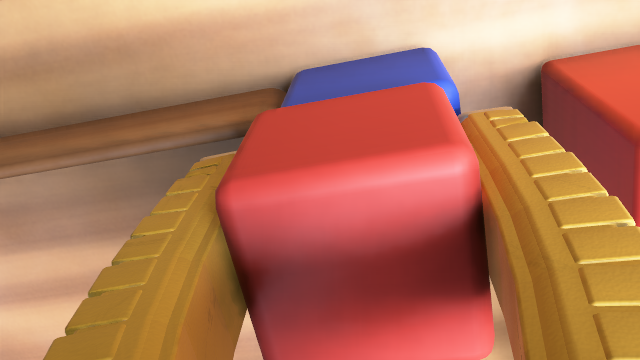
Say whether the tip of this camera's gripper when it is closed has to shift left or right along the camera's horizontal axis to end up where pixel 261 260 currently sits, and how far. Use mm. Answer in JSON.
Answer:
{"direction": "left", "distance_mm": 25}

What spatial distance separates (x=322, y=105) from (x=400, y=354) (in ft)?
0.236

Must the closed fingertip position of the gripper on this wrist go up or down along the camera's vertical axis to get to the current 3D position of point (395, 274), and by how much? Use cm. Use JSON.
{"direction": "down", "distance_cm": 2.2}

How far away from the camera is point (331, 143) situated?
130 millimetres

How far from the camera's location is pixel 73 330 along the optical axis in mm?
98

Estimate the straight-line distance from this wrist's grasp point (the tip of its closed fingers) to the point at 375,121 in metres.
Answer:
0.033

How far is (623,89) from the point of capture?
17.3cm

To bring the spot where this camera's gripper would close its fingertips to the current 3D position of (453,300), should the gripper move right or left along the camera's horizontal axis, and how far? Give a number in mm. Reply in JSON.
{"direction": "right", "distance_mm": 19}

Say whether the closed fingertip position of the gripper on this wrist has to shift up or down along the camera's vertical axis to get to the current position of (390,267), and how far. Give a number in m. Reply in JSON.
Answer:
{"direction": "down", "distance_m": 0.020}

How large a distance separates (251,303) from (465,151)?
6.2cm

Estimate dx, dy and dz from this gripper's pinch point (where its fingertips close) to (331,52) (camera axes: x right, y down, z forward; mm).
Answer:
(-7, -52, 57)

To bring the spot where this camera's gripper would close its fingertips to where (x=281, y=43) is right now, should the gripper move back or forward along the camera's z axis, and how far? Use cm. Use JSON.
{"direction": "forward", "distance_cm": 5.7}

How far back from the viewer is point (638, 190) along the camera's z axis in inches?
5.81

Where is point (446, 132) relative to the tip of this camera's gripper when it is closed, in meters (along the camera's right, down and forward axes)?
(0.017, -0.010, -0.046)

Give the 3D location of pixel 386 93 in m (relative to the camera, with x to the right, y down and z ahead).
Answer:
(0.019, -0.025, 0.158)

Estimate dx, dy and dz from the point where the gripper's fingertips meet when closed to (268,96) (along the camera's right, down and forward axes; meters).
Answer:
(-0.032, -0.033, 0.049)

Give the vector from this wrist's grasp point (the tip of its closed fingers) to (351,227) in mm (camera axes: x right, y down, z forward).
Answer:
(-5, 11, -47)

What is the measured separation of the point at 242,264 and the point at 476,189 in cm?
5.5

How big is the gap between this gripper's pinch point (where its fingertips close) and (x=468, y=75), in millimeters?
87

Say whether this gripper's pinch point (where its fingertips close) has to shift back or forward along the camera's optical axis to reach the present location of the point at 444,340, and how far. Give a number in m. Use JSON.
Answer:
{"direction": "back", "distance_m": 0.036}
